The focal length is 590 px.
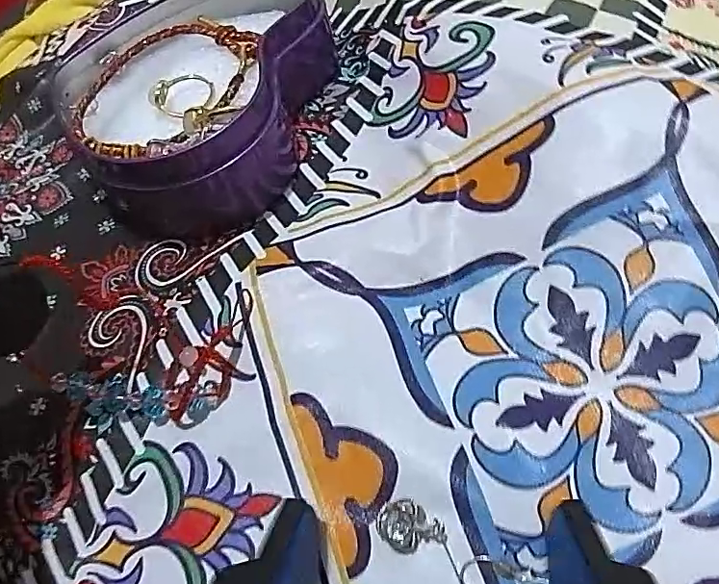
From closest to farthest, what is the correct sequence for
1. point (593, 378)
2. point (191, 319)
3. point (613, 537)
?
1. point (613, 537)
2. point (593, 378)
3. point (191, 319)

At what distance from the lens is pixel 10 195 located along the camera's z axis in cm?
20.5

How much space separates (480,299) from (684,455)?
0.06 metres

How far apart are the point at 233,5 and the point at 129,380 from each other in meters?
0.14

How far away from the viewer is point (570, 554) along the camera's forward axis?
0.10 meters

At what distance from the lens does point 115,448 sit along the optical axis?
137mm

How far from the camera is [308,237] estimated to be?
0.537ft

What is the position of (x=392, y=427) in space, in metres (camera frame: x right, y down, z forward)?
(0.007, 0.030, 0.128)

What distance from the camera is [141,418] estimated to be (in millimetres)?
140

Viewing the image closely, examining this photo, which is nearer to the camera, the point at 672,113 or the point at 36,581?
the point at 36,581

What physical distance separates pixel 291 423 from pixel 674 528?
0.290 feet

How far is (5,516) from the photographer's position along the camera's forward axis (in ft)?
0.42

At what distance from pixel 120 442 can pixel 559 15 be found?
177 millimetres

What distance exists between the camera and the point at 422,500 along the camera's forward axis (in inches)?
4.65

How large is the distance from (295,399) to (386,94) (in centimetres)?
10.5

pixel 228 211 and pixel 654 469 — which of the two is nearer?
pixel 654 469

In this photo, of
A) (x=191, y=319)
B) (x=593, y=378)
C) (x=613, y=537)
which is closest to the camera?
(x=613, y=537)

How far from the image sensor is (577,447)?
0.12 meters

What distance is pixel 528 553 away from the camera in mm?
108

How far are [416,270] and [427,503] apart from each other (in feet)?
0.20

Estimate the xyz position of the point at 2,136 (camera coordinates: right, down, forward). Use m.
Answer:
(-0.159, -0.074, 0.225)

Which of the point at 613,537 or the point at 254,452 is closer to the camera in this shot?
the point at 613,537

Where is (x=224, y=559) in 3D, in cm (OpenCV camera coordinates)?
(-3.1, 5.7, 11.8)
